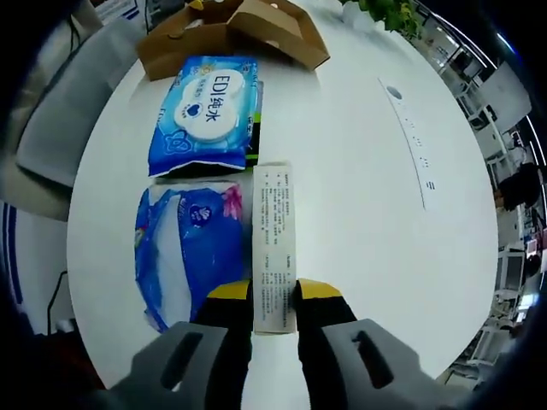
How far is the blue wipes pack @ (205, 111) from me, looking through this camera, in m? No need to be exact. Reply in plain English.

Seen from the camera, the blue wipes pack @ (205, 111) lies at a depth of 0.16 m.

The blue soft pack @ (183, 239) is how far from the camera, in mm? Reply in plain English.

The range from the camera to the blue soft pack @ (183, 239) is 106 mm.

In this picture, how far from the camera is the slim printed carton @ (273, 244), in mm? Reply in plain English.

Along the camera's viewing axis, the slim printed carton @ (273, 244) is 112 mm out.

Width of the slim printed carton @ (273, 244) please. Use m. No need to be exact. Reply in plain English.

In reality, the slim printed carton @ (273, 244) is 0.03 m wide.

